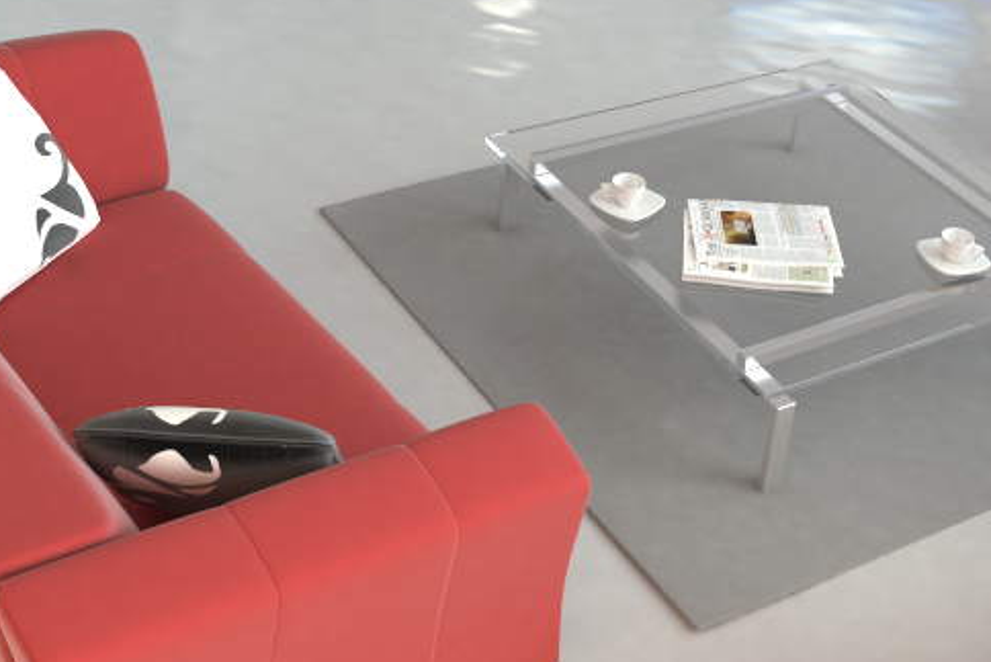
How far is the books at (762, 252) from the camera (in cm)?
419.5
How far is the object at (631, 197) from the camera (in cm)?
426.7
